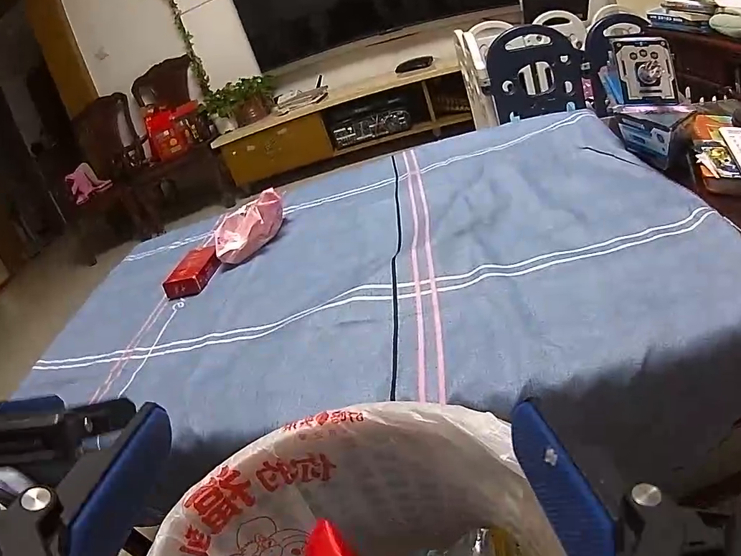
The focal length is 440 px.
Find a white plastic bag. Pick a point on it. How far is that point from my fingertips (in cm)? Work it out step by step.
Where the fingertips would meet: pixel (349, 404), depth ≈ 12.9 cm
White plastic bag: pixel (252, 223), depth ≈ 58.1 cm
Ahead = object depth − fingertip depth = 58.1 − 12.9 = 45.2 cm
Right of the fingertips ≈ -12.6 cm
Down from the fingertips ≈ -11.6 cm
Total distance = √(ahead² + right² + down²) = √(45.2² + (-12.6)² + (-11.6)²) = 48.3 cm
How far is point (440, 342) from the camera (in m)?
0.329
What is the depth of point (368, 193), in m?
0.647
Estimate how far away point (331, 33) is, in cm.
241.2
